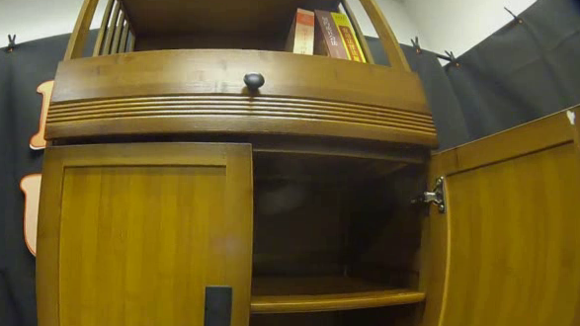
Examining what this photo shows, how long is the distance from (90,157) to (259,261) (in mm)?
474

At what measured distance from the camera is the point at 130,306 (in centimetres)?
29.7

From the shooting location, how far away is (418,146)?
44.0 centimetres

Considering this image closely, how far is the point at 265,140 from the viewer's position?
398 millimetres

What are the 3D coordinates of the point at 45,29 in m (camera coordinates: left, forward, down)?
(1.094, 1.120, -0.862)

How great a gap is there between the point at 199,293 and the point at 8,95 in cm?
111.2

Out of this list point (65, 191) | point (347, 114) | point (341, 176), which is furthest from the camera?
point (341, 176)

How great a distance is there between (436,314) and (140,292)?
0.395 meters

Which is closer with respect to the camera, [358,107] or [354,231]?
[358,107]

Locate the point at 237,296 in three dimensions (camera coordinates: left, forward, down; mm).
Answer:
(54, 332, 174)

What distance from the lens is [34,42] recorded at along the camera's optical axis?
889 mm

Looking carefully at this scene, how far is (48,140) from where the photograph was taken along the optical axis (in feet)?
1.061

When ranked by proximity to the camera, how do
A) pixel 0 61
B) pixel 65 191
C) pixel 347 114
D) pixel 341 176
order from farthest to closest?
pixel 0 61 > pixel 341 176 > pixel 347 114 > pixel 65 191

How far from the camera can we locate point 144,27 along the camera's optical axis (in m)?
0.772

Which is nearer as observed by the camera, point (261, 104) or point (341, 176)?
point (261, 104)

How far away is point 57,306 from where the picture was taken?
0.270m

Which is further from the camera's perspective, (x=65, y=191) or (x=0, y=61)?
(x=0, y=61)

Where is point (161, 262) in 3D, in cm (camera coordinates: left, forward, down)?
(14.5, 32.4, 13.0)

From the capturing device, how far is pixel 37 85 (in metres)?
0.826

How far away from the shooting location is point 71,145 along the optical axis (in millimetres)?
330

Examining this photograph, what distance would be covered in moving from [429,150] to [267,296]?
0.335m

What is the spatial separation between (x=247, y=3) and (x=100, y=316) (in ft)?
2.795

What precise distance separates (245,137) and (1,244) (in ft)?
3.045
